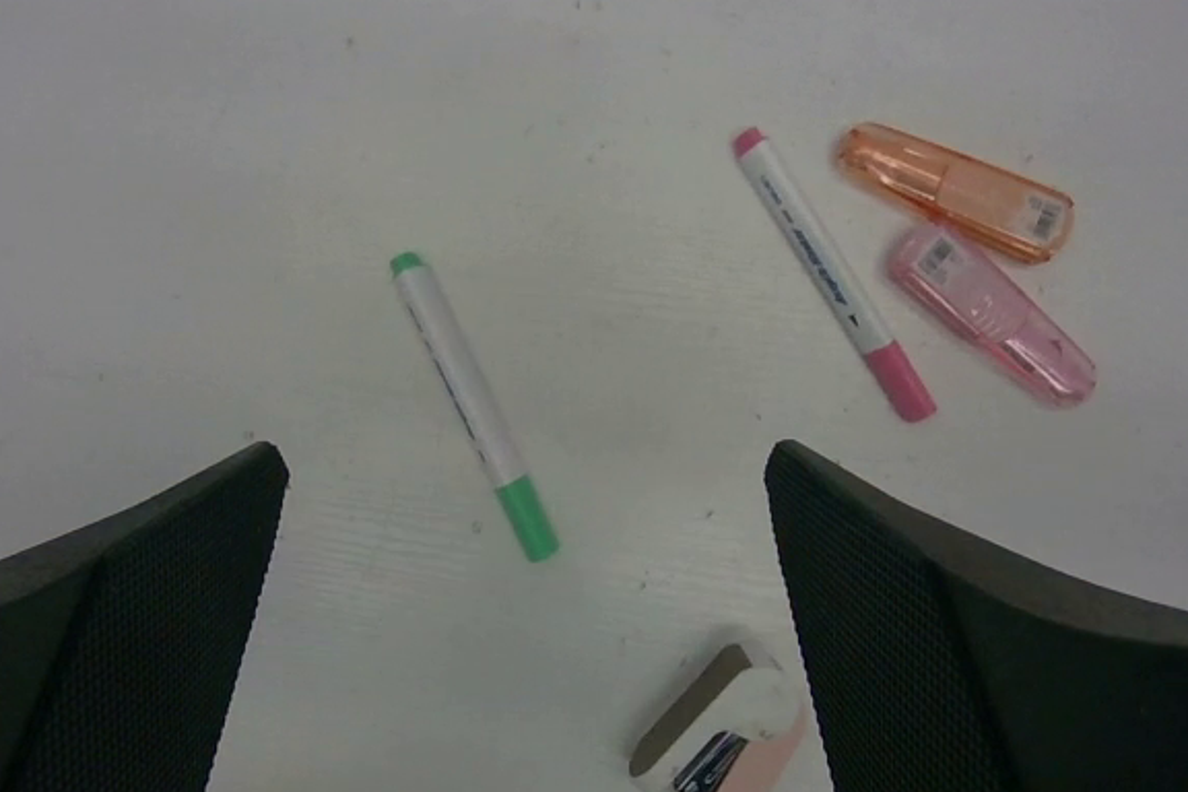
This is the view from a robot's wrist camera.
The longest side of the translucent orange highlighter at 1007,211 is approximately nine centimetres.
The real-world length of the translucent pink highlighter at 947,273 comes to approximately nine centimetres.
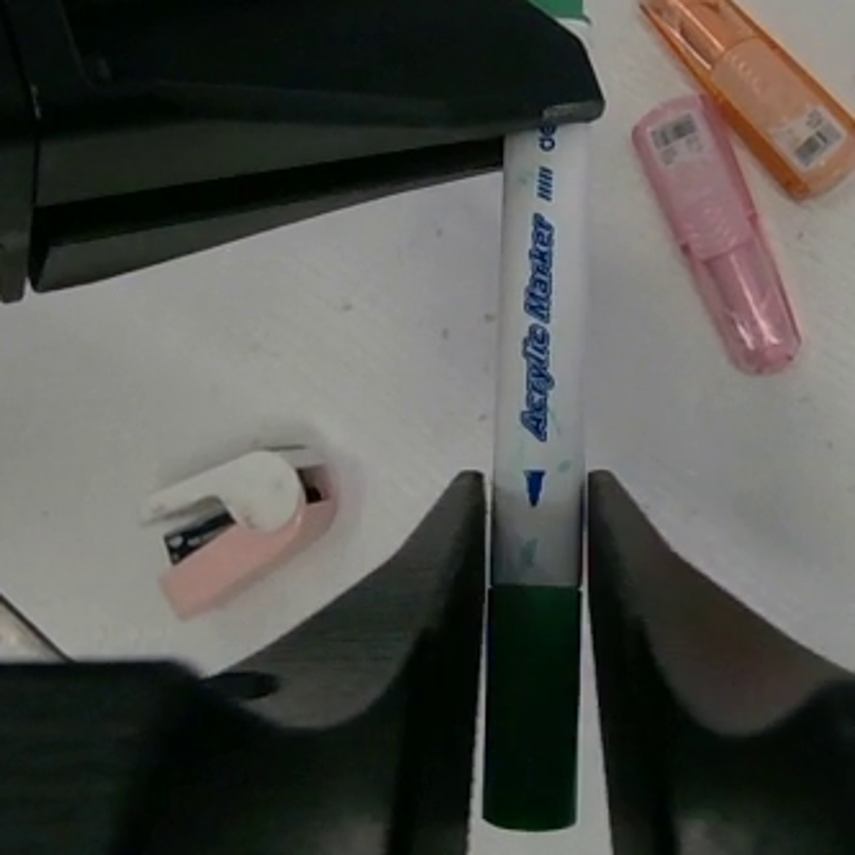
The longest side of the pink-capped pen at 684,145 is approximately eight centimetres.
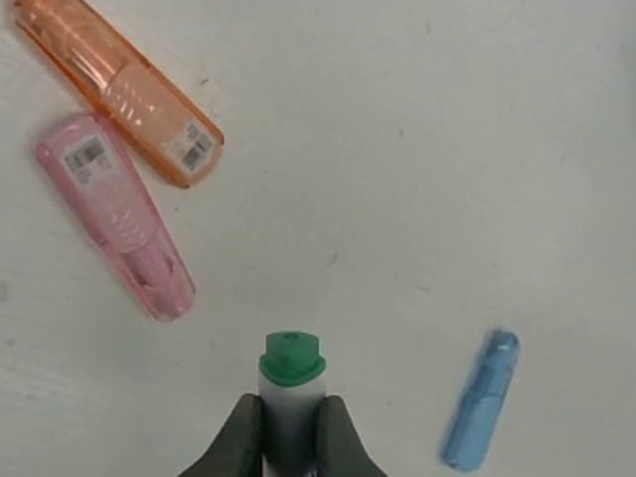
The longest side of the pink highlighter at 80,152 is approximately eight centimetres.
